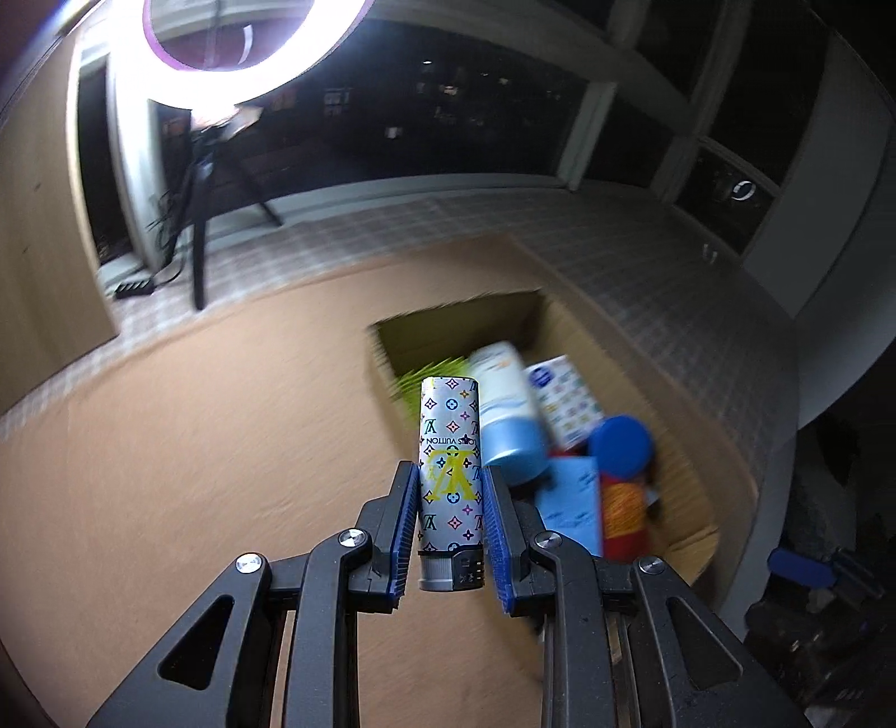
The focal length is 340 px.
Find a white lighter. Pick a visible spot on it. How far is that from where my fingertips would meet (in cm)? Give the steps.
Where the fingertips would meet: at (446, 469), depth: about 13.1 cm
White lighter: at (449, 447), depth: about 11.6 cm
Ahead = object depth - fingertip depth = 11.6 - 13.1 = -1.5 cm
Right of the fingertips: about 0.1 cm
Down from the fingertips: about -1.2 cm
Total distance = sqrt(ahead^2 + right^2 + down^2) = sqrt((-1.5)^2 + 0.1^2 + (-1.2)^2) = 1.9 cm
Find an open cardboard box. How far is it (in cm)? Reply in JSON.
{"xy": [676, 472], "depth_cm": 22.0}
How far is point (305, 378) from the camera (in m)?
0.278
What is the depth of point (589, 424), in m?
0.259
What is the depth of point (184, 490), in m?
0.193
